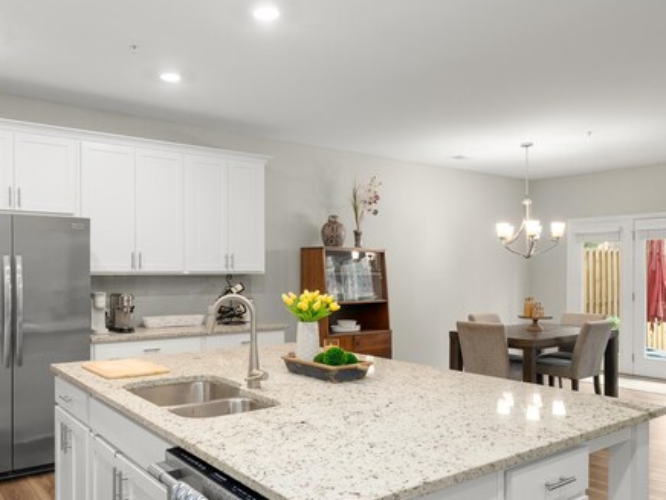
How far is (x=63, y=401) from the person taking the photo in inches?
99.8

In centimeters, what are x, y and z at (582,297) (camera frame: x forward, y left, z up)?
(783, -319, -62)

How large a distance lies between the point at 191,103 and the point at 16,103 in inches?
50.6

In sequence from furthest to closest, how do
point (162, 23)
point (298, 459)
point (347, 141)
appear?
point (347, 141) > point (162, 23) > point (298, 459)

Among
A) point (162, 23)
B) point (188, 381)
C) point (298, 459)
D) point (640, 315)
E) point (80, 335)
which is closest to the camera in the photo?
point (298, 459)

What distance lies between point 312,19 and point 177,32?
74 cm

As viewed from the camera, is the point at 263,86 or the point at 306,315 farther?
the point at 263,86

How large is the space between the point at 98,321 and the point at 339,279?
2.44m

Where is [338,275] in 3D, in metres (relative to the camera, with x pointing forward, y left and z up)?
(5.74, -0.04, -0.26)

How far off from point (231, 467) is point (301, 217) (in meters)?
4.61

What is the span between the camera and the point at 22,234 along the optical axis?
3522mm

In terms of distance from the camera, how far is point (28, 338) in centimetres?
352

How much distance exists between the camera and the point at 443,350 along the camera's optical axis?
283 inches

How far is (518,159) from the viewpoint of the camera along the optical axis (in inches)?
272

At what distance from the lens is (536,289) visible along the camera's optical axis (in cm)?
834

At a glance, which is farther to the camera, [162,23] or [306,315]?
[162,23]

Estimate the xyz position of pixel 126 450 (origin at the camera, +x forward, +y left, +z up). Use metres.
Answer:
(1.90, 0.71, -0.68)

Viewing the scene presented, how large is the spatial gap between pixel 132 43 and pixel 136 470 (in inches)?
97.1

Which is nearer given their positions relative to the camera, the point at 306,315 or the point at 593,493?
the point at 306,315

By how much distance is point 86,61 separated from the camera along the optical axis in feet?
11.5

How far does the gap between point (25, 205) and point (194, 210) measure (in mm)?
1312

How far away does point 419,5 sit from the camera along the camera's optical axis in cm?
297

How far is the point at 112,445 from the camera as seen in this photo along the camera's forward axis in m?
2.01
